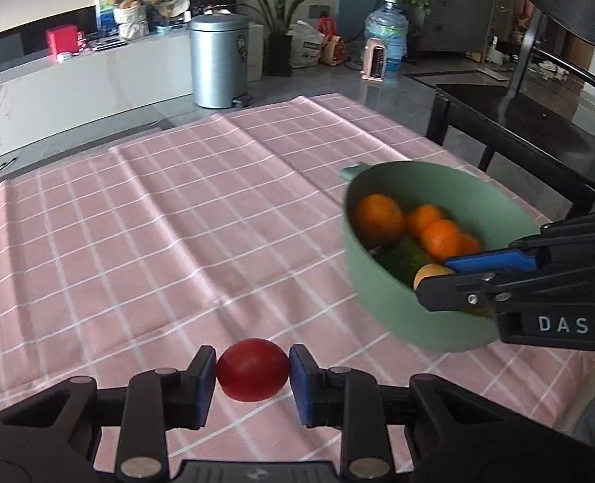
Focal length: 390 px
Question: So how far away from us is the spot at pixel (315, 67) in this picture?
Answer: 2.21m.

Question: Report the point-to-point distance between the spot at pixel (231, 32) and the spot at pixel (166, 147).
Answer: 1.15m.

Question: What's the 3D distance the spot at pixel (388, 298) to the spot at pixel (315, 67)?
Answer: 2.24m.

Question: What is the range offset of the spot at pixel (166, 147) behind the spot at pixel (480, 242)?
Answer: 0.13m.

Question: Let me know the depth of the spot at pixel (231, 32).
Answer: 1.41m.

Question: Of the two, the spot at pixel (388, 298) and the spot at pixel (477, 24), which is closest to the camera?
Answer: The spot at pixel (388, 298).

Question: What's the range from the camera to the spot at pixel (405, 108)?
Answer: 1.91m.

